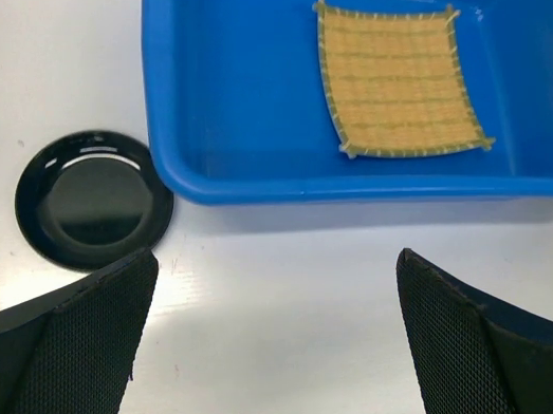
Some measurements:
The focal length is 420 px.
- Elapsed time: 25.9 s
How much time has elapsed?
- 25.9 s
- Please tell me the depth of the spot at (x=164, y=312) as seen from the camera.
- Roughly 429mm.
- Depth reading at the spot at (x=164, y=317)?
- Roughly 428mm.
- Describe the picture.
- A blue bin holding a small woven tan mat sits on a white surface beside a dark round plate, with two black gripper fingers in the foreground.
- Does the camera see the bin at (x=374, y=189) from a shorter distance than the spot at (x=320, y=93)? Answer yes or no.
- Yes.
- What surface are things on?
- Things are on a plain white surface, like a tabletop.
